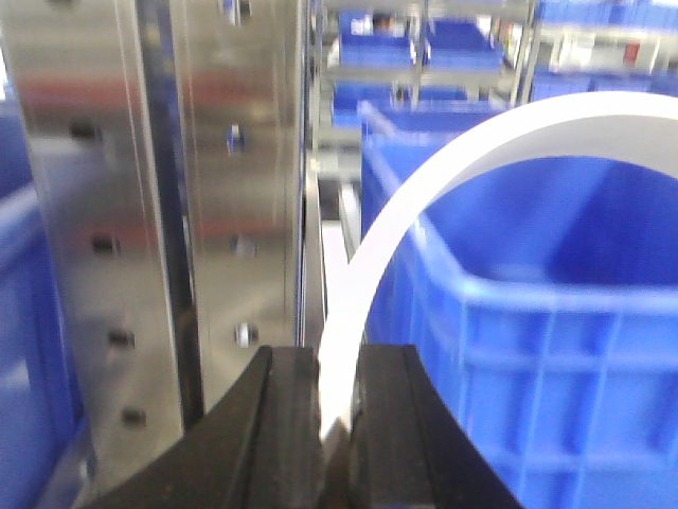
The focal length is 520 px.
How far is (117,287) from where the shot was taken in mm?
235

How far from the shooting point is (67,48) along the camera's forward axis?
18.9 centimetres

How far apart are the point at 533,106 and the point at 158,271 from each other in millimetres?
170

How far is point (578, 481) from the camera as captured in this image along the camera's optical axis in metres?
0.24

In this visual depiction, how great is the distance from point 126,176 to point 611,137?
0.560 feet

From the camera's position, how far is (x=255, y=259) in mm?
242

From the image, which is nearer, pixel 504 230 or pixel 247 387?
pixel 247 387

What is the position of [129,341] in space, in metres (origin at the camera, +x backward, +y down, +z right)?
(-0.249, 0.052, -0.094)

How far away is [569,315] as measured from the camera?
21.2cm

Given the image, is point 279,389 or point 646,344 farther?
point 646,344

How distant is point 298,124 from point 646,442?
0.688 feet

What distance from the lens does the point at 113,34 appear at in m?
0.19

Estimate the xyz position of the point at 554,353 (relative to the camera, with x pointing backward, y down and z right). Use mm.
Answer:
(-220, 51, 91)

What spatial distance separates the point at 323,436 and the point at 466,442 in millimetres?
23

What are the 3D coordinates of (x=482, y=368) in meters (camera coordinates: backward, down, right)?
(-0.226, 0.058, 0.064)

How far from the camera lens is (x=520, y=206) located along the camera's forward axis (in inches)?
24.58

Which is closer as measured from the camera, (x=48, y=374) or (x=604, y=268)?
(x=48, y=374)

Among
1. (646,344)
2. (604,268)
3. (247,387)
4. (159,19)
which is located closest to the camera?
(247,387)

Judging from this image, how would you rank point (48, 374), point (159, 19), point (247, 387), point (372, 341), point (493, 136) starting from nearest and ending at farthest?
1. point (247, 387)
2. point (493, 136)
3. point (159, 19)
4. point (48, 374)
5. point (372, 341)

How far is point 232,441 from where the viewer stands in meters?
0.08

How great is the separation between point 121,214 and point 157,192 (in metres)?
0.02

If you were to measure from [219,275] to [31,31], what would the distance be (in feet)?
0.39

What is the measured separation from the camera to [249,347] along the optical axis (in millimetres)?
265
